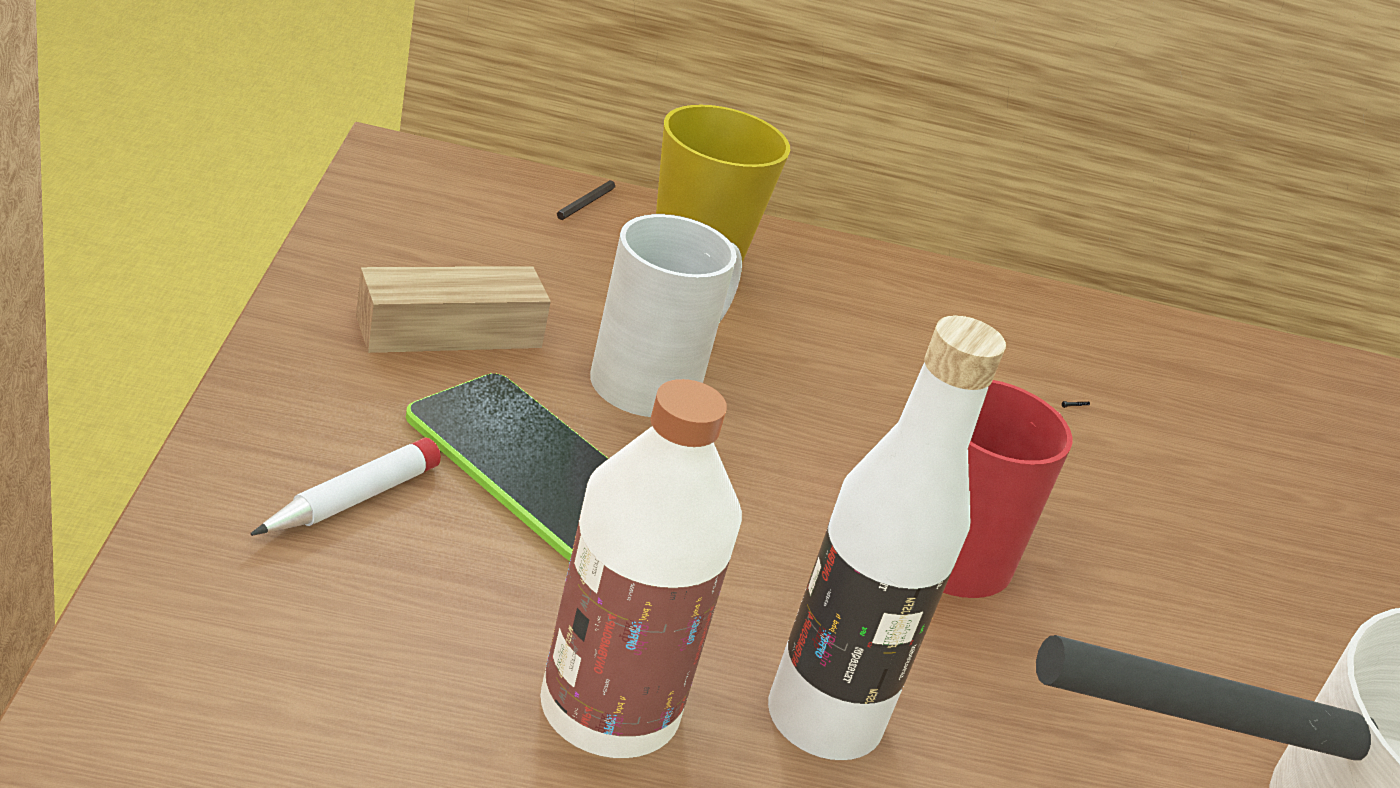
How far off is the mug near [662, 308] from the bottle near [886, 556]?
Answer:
275 mm
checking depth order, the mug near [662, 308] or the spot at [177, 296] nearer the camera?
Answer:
The mug near [662, 308]
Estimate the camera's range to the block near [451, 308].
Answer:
930 mm
